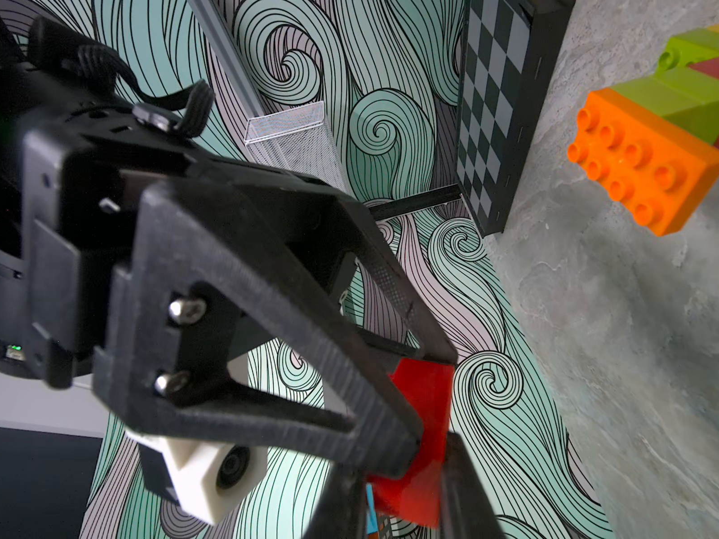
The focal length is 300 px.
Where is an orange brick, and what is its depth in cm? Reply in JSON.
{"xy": [654, 167], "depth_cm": 11.8}
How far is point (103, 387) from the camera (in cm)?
7.7
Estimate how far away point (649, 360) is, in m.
0.31
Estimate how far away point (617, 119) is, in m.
0.13
